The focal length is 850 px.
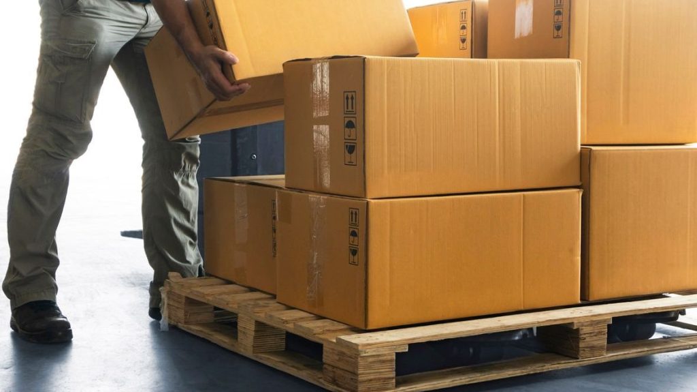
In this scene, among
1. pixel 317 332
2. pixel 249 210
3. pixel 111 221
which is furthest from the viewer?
pixel 111 221

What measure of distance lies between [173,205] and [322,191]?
39.9 inches

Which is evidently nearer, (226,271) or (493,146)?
(493,146)

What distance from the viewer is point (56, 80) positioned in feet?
8.75

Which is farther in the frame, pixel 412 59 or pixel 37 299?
pixel 37 299

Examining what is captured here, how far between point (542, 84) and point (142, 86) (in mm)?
1408

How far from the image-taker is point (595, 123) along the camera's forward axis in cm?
247

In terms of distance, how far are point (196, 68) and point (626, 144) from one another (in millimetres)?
1282

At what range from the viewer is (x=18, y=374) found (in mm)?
2242

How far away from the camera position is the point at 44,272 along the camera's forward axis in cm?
274

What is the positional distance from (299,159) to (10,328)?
1208 millimetres

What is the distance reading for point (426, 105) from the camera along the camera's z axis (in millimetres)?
2117

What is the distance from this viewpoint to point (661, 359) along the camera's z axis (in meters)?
2.43

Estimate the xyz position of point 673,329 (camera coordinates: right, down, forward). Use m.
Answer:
(1.07, 0.44, 2.80)

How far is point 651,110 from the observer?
2.56 metres

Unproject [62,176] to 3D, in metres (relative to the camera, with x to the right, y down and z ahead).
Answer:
(-0.93, -0.06, 2.76)

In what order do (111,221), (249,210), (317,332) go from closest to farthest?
(317,332), (249,210), (111,221)

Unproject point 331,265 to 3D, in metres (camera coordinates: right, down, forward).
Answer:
(-0.04, 0.18, 2.17)

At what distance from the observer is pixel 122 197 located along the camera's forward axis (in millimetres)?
7590

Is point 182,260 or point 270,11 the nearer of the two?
point 270,11

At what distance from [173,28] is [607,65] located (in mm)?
1269

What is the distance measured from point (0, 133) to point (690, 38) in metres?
8.82

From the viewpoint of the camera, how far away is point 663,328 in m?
2.81
